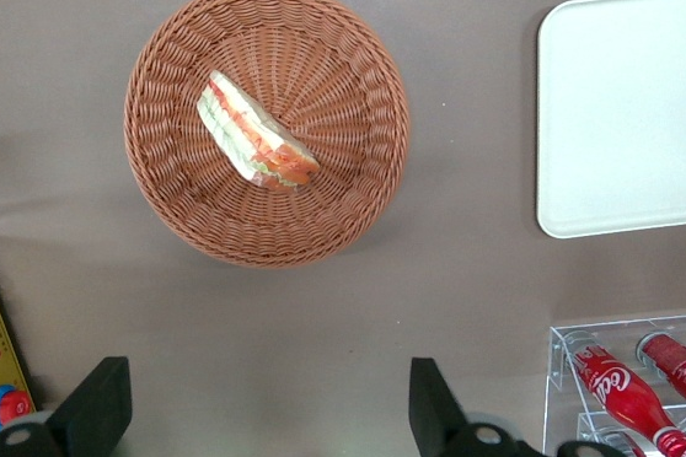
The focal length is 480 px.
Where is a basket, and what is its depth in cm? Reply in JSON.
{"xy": [172, 200], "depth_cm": 52.5}
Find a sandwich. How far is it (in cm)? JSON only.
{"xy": [255, 133], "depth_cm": 43.3}
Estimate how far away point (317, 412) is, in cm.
64.9
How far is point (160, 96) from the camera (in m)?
0.504
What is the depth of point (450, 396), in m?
0.123
